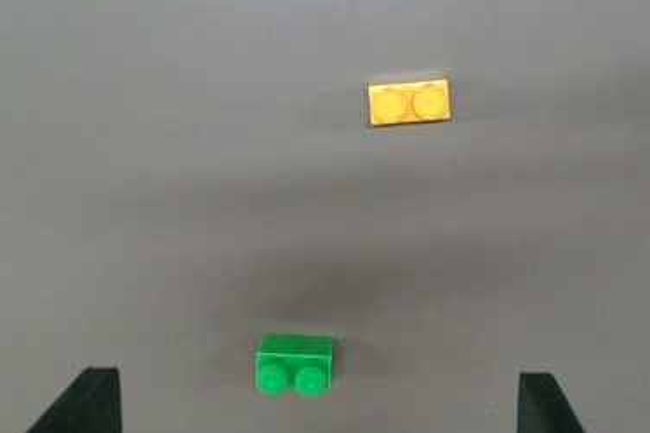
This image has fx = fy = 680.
To push the yellow block seen at (397, 101) away from the green brick seen at (296, 362), should I put my hand on the right or left side of the yellow block seen at (397, 101), as seen from the camera?
Options: left | right
left
Would a leftward swipe starting at the green brick seen at (296, 362), as seen by the camera, head toward the yellow block seen at (397, 101)?
Options: yes | no
no
